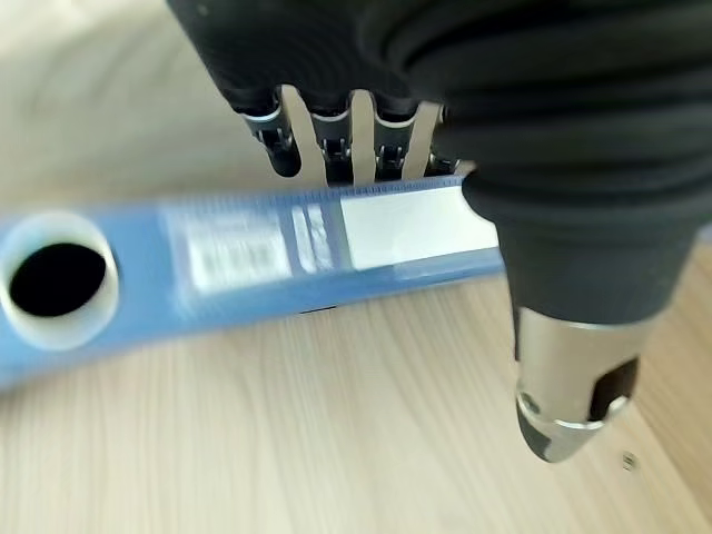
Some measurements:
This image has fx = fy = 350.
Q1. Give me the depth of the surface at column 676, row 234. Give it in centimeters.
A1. About 5.0 centimeters

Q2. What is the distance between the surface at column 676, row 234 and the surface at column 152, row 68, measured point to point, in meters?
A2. About 0.215 meters

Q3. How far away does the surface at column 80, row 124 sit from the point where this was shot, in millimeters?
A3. About 183 millimeters

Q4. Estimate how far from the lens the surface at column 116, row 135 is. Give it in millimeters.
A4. About 193 millimeters

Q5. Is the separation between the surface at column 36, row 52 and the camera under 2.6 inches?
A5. No

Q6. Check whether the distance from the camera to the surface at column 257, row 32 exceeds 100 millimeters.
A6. No

